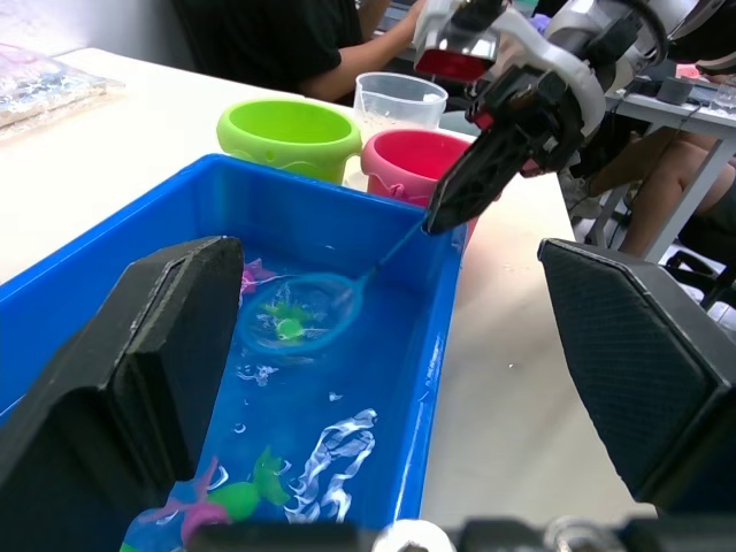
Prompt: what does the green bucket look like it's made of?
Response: it looks like it's made of plastic.

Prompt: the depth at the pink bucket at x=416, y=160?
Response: 39.2 centimeters

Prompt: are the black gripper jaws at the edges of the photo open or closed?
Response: they're wide open

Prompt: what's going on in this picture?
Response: a robot arm is holding a small blue net in a blue tub of water with colorful toy-like pieces in it, with a few buckets on the table behind and people in the background.

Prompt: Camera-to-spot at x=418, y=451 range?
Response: 14.9 centimeters

